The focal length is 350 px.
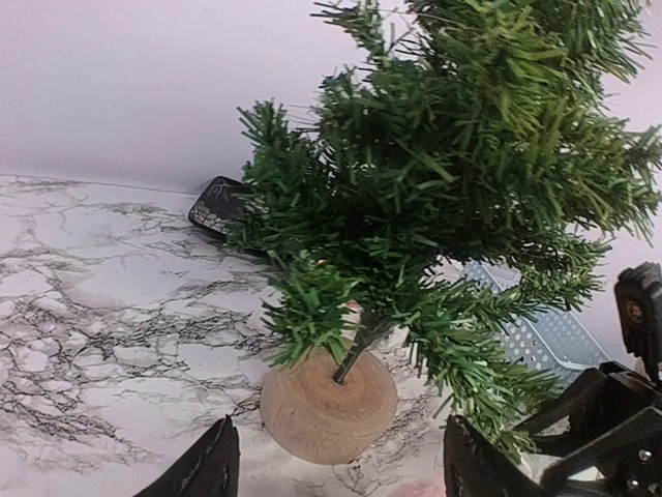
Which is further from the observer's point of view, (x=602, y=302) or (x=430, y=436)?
(x=602, y=302)

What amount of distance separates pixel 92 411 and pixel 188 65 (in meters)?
0.478

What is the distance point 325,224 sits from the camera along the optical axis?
0.171 meters

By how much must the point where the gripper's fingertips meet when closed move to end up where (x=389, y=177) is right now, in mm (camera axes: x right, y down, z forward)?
(19, -83, 37)

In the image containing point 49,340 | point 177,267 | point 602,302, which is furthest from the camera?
point 602,302

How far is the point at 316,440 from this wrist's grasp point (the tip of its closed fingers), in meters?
0.157

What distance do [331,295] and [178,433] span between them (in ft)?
0.604

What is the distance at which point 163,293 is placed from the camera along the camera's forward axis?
33.1 cm

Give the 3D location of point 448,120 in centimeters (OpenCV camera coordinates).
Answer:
(3.9, -4.8, 11.3)

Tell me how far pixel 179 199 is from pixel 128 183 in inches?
4.09

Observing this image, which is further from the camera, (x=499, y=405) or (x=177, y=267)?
(x=177, y=267)

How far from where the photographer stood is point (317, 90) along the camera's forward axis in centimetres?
57.1

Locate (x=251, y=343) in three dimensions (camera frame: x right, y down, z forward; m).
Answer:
(-0.084, 0.087, 0.330)

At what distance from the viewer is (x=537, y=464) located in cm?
31.3

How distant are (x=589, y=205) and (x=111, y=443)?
0.302 meters

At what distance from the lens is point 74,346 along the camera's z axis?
0.751ft

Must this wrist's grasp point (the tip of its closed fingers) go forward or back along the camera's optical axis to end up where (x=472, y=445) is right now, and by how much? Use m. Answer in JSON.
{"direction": "back", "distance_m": 0.021}

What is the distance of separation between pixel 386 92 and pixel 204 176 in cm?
52.1

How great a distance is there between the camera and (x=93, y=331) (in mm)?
250

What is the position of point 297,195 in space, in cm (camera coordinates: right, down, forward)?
(-1.8, -2.7, 15.6)

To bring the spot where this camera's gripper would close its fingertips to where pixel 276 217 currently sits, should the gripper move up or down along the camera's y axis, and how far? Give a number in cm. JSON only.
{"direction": "up", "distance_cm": 7.1}

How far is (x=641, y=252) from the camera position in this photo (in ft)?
1.763

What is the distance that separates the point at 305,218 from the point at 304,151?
0.032 meters

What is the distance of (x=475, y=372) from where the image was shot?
15.2 centimetres

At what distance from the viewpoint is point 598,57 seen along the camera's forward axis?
0.118m

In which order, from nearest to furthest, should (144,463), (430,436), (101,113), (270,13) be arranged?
(144,463) → (430,436) → (101,113) → (270,13)

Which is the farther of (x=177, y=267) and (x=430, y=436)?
(x=177, y=267)
